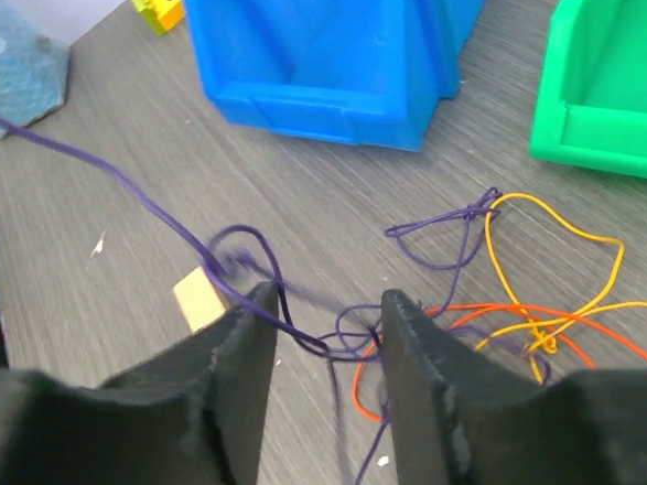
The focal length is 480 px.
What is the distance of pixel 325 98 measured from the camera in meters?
0.280

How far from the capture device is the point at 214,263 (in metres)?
0.324

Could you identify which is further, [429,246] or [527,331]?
[429,246]

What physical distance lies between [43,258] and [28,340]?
0.073 m

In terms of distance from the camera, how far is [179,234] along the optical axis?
13.80 inches

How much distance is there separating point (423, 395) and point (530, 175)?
219 mm

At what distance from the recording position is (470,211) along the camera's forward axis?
27.3 cm

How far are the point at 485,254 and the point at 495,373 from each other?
0.188 meters

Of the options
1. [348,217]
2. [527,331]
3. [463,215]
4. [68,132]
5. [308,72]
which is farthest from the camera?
[68,132]

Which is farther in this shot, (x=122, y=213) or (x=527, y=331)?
(x=122, y=213)

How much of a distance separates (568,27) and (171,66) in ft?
1.213

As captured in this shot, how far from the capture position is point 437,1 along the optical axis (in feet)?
0.843

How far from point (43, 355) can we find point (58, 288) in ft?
0.178

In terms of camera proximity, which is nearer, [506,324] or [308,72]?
[506,324]

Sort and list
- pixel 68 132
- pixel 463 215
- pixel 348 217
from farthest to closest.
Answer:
pixel 68 132 → pixel 348 217 → pixel 463 215

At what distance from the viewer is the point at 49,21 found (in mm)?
566

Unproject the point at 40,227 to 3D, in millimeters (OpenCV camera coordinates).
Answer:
(-250, -13, 425)

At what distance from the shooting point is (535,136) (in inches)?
9.35

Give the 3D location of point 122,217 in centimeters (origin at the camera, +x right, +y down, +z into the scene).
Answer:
(-16.1, -2.0, 38.8)

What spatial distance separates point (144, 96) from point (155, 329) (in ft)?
0.810

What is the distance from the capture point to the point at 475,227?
26.7cm

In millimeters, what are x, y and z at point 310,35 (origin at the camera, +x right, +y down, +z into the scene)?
(-10, -168, 387)

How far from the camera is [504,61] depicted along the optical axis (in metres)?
0.314
